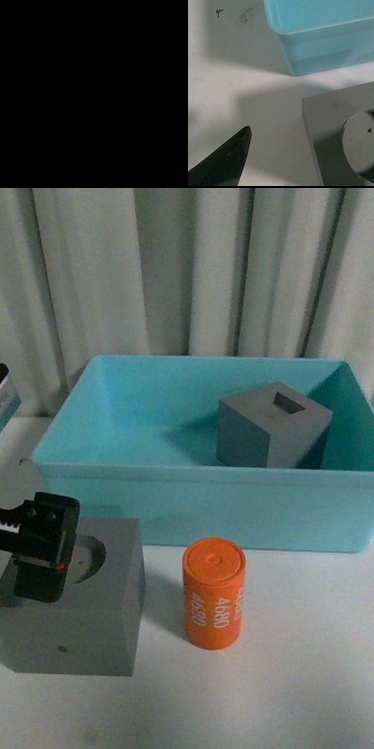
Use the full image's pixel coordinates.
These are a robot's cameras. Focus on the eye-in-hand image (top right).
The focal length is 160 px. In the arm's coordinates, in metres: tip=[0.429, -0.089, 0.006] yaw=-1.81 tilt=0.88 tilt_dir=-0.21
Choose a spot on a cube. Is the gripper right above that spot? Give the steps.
Cube: pixel (328, 116)
Where the gripper would land: (309, 129)
Gap right in the image ≈ 0.013 m
Gap up in the image ≈ 0.009 m
Image right, in the arm's axes = (cos(yaw), sin(yaw)) = (cos(-1.81), sin(-1.81)) = (-0.237, -0.972)
Image up, in the arm's axes = (-sin(yaw), cos(yaw)) = (0.972, -0.237)
Move = gap right × image right + gap up × image up = 0.013 × (-0.237, -0.972) + 0.009 × (0.972, -0.237) = (0.006, -0.015) m
New position = tip + move = (0.429, -0.089) + (0.006, -0.015) = (0.435, -0.104) m
Length of the move = √(0.006² + (-0.015)²) = 0.016 m
Lined up (within 0.02 m)? 0.016 < 0.02, so yes
